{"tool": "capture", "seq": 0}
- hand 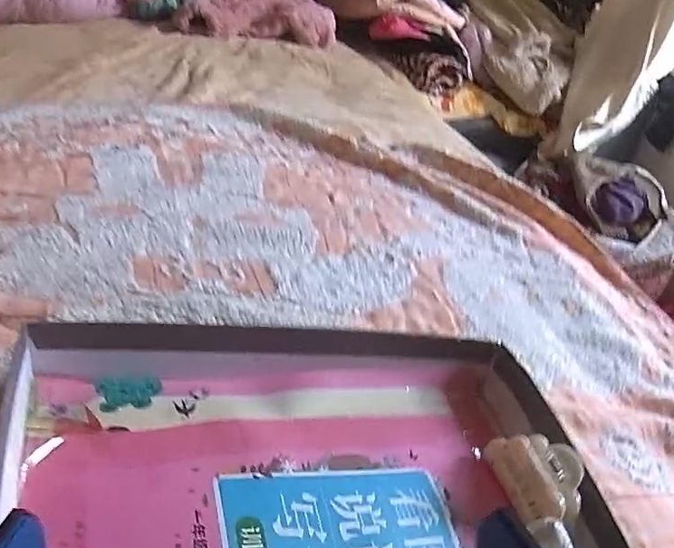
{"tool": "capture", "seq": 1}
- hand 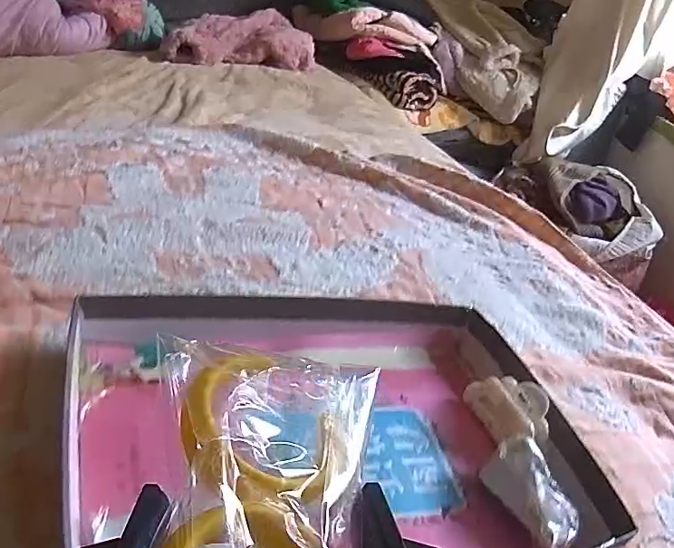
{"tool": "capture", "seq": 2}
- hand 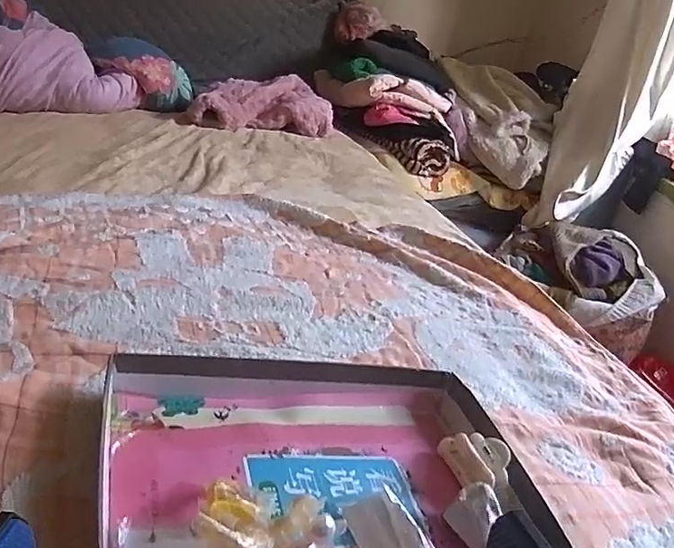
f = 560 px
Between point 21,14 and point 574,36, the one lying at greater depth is point 574,36.
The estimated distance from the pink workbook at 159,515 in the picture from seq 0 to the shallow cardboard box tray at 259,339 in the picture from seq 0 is 11.7 cm.
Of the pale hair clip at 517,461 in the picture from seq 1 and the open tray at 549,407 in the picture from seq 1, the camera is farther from the open tray.
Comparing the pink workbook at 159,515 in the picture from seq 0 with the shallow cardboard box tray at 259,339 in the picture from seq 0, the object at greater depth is the shallow cardboard box tray.
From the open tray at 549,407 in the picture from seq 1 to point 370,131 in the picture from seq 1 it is 77.0 cm.
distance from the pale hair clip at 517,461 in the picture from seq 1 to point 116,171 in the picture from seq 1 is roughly 50.9 cm
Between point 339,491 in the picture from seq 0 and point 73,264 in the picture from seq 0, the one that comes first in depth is point 339,491 in the picture from seq 0.
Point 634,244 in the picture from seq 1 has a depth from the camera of 146.9 cm.
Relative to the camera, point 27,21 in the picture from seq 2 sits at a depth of 145.8 cm.
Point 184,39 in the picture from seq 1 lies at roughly 130.1 cm from the camera.
